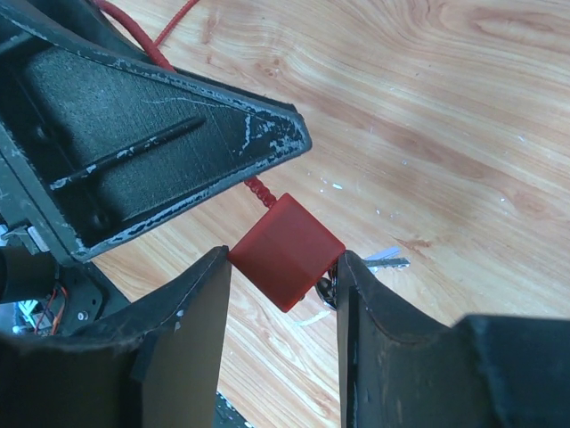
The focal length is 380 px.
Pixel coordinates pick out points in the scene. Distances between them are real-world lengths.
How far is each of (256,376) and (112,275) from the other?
201mm

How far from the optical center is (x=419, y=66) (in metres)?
0.27

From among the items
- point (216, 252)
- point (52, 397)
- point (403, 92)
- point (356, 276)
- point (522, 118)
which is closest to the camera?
point (52, 397)

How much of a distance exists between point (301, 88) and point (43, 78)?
23.2 cm

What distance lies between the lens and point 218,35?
14.45 inches

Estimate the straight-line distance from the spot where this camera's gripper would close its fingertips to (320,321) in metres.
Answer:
0.17

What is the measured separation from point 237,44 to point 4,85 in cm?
27.4

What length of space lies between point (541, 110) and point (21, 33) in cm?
26.9

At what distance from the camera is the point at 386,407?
0.204 ft

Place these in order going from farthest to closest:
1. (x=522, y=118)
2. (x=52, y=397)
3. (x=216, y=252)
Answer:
(x=522, y=118)
(x=216, y=252)
(x=52, y=397)

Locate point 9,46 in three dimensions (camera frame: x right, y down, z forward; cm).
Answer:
(-7.9, -4.8, 11.0)

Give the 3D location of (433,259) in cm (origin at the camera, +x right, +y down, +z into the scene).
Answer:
(10.3, 3.1, 26.2)

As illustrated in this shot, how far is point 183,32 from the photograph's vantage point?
39.0cm

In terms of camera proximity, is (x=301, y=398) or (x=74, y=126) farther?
(x=301, y=398)

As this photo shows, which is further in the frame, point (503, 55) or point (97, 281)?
point (97, 281)

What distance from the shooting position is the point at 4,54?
0.11m

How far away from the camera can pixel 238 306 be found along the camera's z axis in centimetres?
33.8

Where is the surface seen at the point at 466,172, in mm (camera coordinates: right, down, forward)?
(123, -28, 255)

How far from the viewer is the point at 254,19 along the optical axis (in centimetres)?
34.8

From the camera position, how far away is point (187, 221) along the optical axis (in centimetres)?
37.2

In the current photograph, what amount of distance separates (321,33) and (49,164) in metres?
0.26

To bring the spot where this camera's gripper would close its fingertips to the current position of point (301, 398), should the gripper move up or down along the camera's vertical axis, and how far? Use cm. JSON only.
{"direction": "down", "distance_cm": 12.9}

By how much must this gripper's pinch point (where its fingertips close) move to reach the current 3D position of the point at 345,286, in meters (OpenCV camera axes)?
(0.020, 0.003, -0.042)

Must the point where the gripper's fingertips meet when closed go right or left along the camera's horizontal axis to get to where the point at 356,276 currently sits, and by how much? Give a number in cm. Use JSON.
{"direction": "right", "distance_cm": 2.3}

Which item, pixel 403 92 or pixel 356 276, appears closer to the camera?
pixel 356 276

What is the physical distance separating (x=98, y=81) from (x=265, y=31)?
0.851 ft

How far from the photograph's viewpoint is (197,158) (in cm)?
12.5
